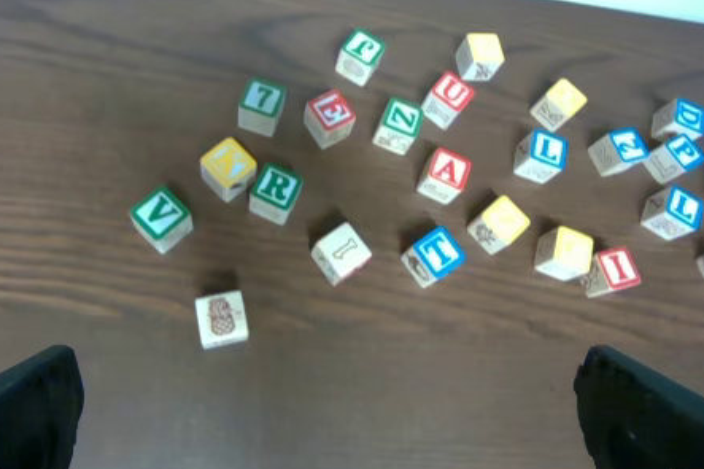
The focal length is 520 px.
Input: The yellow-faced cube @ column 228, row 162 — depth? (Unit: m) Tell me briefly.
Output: Roughly 0.374 meters from the viewpoint.
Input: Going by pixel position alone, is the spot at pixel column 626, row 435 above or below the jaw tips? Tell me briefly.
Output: In the photo, the spot at pixel column 626, row 435 is below the jaw tips.
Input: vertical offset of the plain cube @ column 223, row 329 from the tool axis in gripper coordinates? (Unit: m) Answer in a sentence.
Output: The up/down offset of the plain cube @ column 223, row 329 from the tool axis, in the tool frame, is 0.150 meters down.
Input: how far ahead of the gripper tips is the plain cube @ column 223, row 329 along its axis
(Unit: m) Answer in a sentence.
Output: I'd say 0.187 meters.
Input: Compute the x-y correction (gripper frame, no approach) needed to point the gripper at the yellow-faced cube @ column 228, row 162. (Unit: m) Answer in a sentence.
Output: It's 0.069 meters to the left and 0.072 meters down.
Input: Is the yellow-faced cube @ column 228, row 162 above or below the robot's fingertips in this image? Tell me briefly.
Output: The yellow-faced cube @ column 228, row 162 appears above the robot's fingertips in the image.
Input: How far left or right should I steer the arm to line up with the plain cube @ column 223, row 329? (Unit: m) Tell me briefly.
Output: Looks like 0.064 meters to the left.
